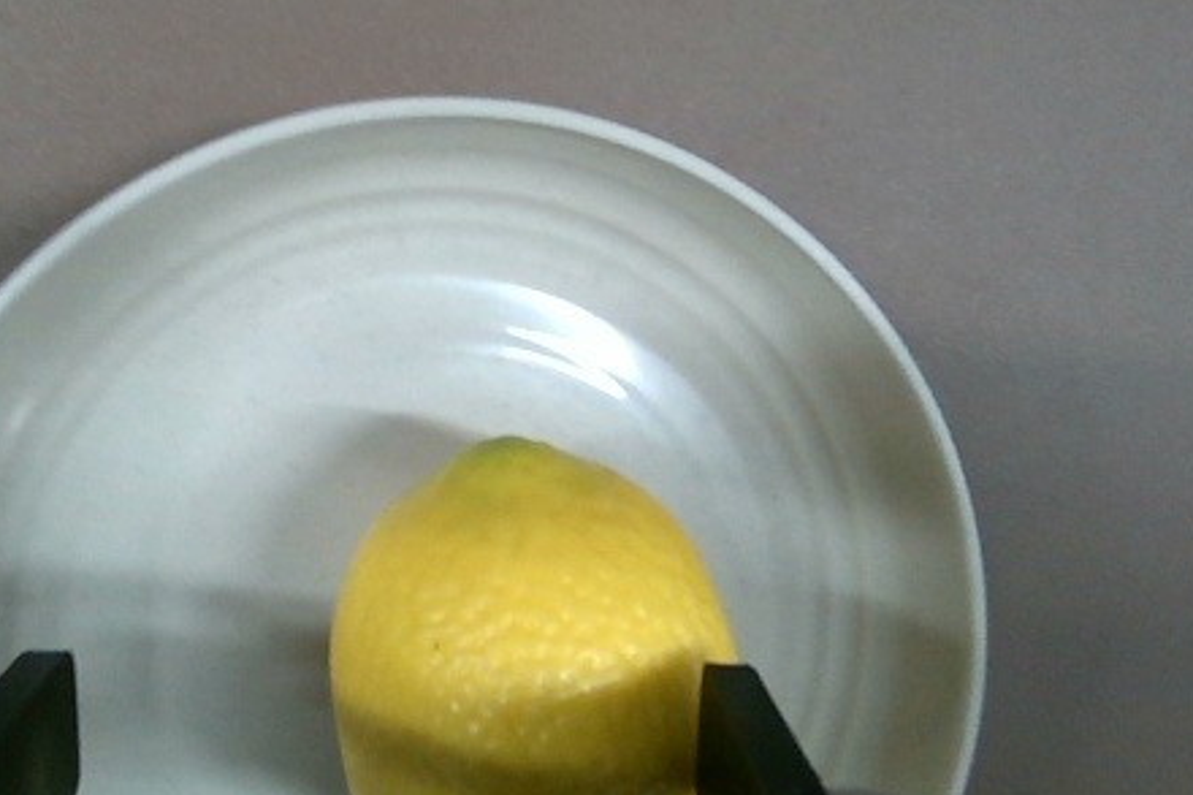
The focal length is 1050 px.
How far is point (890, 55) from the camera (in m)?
0.203
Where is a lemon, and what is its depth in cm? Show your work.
Pixel: (527, 628)
Endpoints: (332, 694), (695, 694)
Apparent span = 695 - 332 = 363 px
Actual span ≈ 5.3 cm
Distance = focal length · actual span / apparent span = 1050 · 5.3 / 363 = 15.3 cm
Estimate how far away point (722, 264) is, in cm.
18.1
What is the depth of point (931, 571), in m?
0.188
